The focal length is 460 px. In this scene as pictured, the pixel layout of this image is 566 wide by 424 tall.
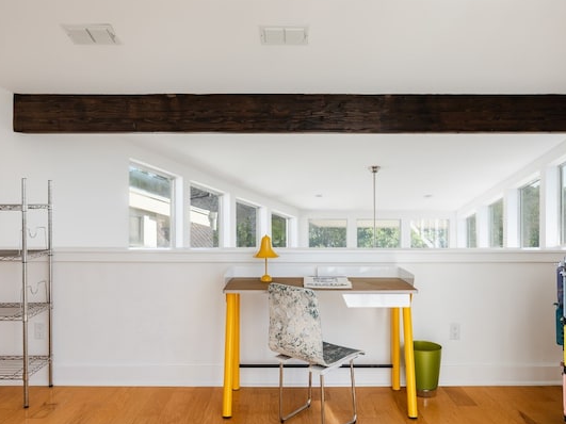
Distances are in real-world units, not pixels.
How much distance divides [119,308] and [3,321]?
0.78 meters

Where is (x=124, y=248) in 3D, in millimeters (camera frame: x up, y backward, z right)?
(-259, -3231, -1115)

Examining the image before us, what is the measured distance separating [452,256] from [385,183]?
415cm

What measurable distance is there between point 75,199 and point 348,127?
2.48 meters

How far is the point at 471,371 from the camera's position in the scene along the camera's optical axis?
10.2 ft

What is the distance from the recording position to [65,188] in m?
3.95

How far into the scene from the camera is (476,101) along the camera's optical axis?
10.5 feet

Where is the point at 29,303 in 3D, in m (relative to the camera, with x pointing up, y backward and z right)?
(-0.62, -3.16, -1.73)

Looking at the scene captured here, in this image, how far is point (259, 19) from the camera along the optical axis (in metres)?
2.59

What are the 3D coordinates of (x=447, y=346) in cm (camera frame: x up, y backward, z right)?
(-94, -313, 114)

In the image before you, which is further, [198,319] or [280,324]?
[198,319]

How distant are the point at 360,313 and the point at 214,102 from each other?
5.95ft

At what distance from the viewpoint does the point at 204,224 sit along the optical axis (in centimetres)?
607

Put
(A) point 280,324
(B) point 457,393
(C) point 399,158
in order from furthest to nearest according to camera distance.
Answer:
(C) point 399,158 > (B) point 457,393 > (A) point 280,324

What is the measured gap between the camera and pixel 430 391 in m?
2.93

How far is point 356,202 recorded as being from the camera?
8.92 m

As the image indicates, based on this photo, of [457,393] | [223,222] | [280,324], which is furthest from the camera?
[223,222]

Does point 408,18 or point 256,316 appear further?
point 256,316

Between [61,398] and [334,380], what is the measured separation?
1.77 metres

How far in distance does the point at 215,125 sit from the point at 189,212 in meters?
2.51

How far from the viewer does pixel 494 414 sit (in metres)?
2.65

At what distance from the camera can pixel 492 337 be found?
3126mm
